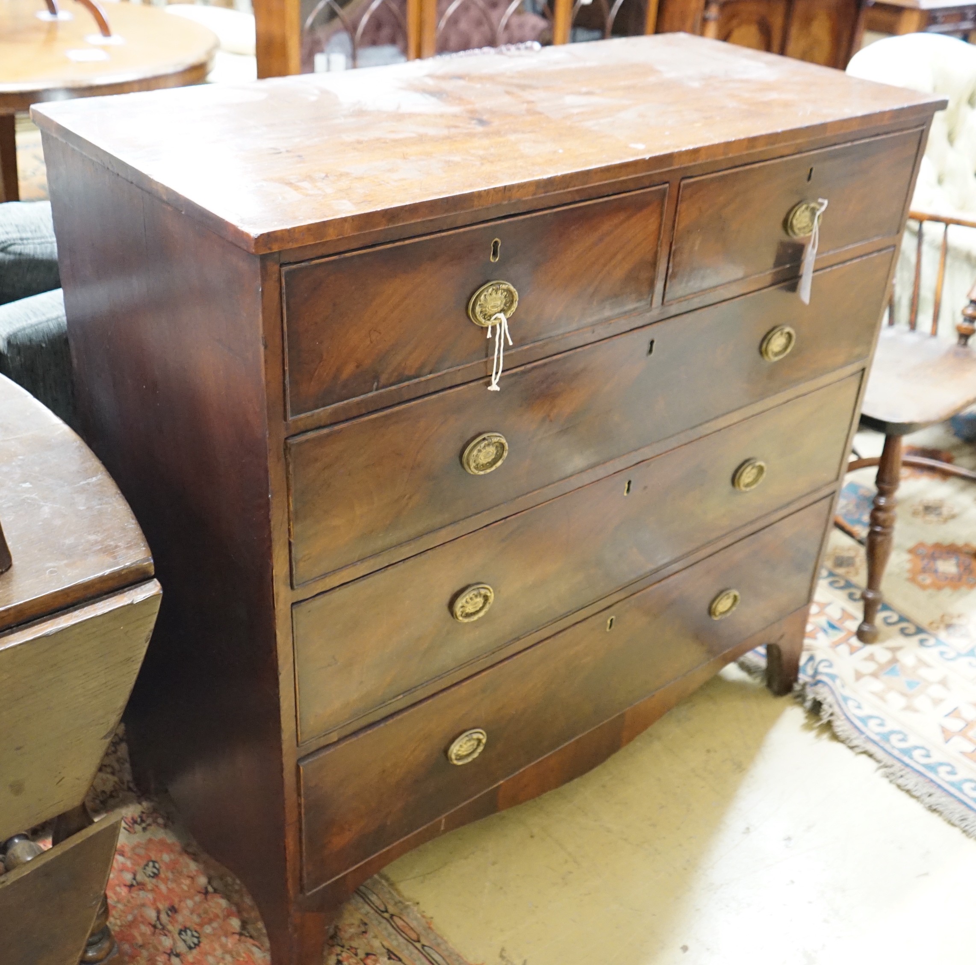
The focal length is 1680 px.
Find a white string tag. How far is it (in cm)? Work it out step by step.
Position in the image: (811, 254)
Endpoints: (803, 303), (822, 198)
Size in pixels = sqrt((822 - 803)^2 + (303 - 198)^2) = 107 px
Real size ≈ 16.0 cm
Distance = focal length * real size / size in pixels = 1680 * 16.0 / 107 = 251.2 cm
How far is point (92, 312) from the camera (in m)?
2.288
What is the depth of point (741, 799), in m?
2.895
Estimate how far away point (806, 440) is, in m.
2.782
